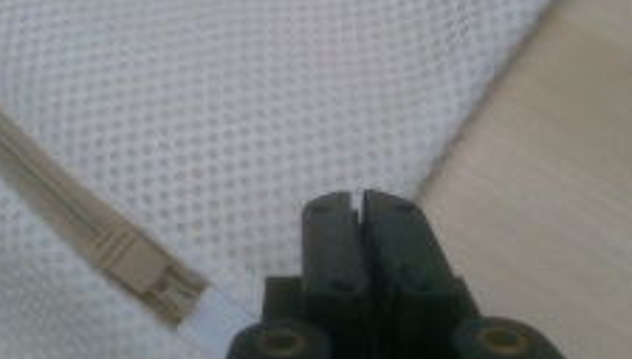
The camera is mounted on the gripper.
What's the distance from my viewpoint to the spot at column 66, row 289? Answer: It's roughly 6.1 inches from the lens.
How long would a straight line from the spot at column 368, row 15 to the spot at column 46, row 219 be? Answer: About 4.0 inches.
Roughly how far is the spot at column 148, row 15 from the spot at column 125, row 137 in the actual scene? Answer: Looks like 1.5 inches.
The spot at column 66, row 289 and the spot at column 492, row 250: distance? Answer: roughly 4.2 inches
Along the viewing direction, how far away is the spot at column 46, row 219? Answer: I'd say 6.3 inches.
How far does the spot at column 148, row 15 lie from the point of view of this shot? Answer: Roughly 7.0 inches from the viewpoint.
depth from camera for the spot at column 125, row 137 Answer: Somewhere near 6.5 inches.
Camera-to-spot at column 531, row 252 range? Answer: About 5.9 inches.
